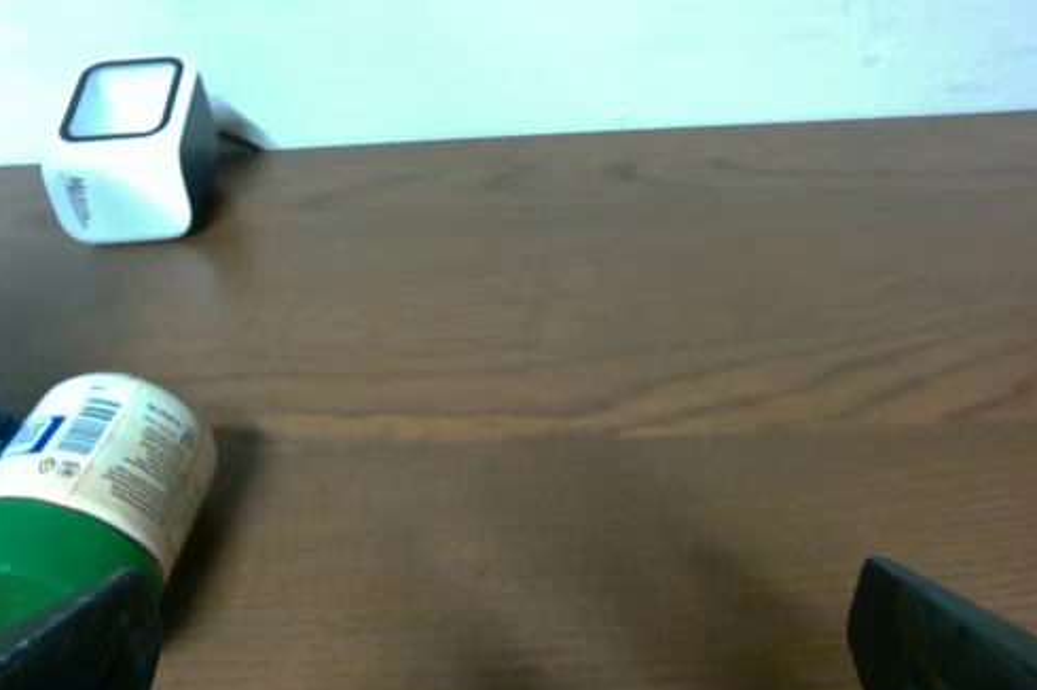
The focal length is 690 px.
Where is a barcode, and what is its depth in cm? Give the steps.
Location: (85, 432)
Opposite edges: (72, 451), (106, 400)
Size in pixels = sqrt((106 - 72)^2 + (451 - 400)^2) = 61 px
Real size ≈ 2.0 cm
Distance from the camera = focal length * real size / size in pixels = 690 * 2.0 / 61 = 22.6 cm
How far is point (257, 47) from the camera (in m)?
0.509
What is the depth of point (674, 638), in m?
0.221
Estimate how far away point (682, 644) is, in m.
0.220
